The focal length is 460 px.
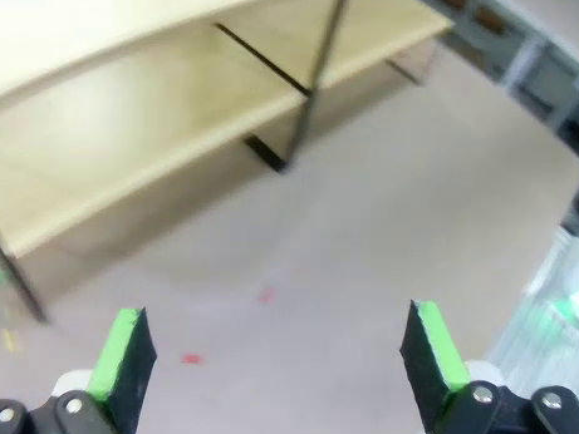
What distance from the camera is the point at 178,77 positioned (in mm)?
549

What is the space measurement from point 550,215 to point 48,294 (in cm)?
85.7

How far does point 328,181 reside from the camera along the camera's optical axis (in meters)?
0.712

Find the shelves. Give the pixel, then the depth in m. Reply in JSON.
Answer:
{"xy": [145, 38], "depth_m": 0.312}

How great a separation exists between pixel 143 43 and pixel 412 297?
0.491 m

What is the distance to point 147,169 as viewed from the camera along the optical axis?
0.461 metres

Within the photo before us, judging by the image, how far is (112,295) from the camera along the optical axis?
53.6 cm

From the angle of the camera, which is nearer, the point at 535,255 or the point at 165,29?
the point at 165,29

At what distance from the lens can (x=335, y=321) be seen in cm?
58.5

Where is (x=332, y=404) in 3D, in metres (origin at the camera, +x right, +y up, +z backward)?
(0.053, -0.229, -0.523)

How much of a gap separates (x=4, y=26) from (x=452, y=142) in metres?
0.763

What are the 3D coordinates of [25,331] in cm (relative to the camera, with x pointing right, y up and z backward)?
(-31.9, -14.4, -48.0)

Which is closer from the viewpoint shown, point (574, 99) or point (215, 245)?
point (215, 245)

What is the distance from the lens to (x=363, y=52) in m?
0.654

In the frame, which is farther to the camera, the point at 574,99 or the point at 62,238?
the point at 574,99

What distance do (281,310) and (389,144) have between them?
373 millimetres

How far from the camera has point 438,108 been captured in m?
0.877

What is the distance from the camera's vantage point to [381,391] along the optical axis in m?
0.544
